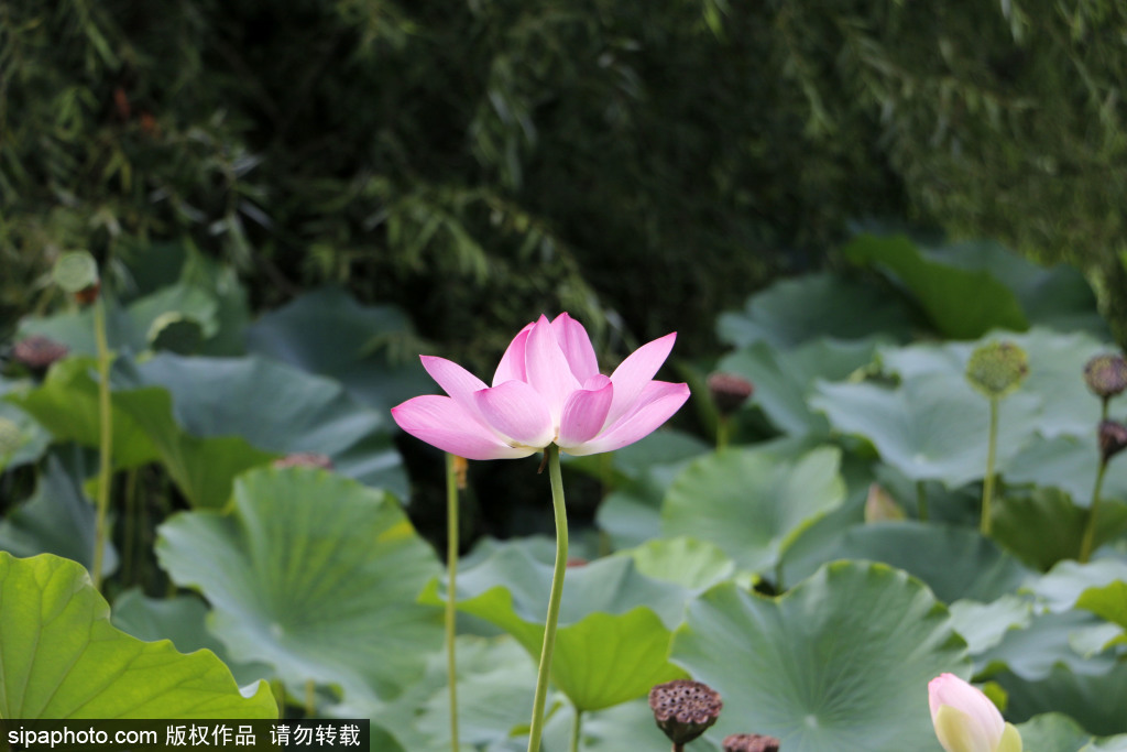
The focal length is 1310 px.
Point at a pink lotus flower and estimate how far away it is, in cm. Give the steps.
Location: (545, 396)
Opposite edges: (393, 415), (687, 385)
Size in pixels = sqrt((687 - 393)^2 + (415 - 385)^2) = 296 px
Real size ≈ 22.5 cm
Distance from the camera = focal length * real size / size in pixels = 1310 * 22.5 / 296 = 99.6 cm
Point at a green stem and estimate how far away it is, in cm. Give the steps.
Location: (104, 437)
Opposite edges: (99, 589), (101, 297)
Size in pixels = sqrt((101 - 99)^2 + (589 - 297)^2) = 292 px
Real size ≈ 37.2 cm
Distance from the camera = focal length * real size / size in pixels = 1310 * 37.2 / 292 = 166.9 cm
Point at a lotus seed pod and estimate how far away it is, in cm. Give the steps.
Location: (685, 708)
Opposite edges: (649, 706), (720, 709)
Size in pixels = sqrt((720 - 649)^2 + (709 - 706)^2) = 71 px
Real size ≈ 6.2 cm
Distance from the camera = focal length * real size / size in pixels = 1310 * 6.2 / 71 = 114.4 cm
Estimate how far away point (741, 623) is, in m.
1.451
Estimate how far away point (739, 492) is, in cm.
212.2
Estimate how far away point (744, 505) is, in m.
2.104
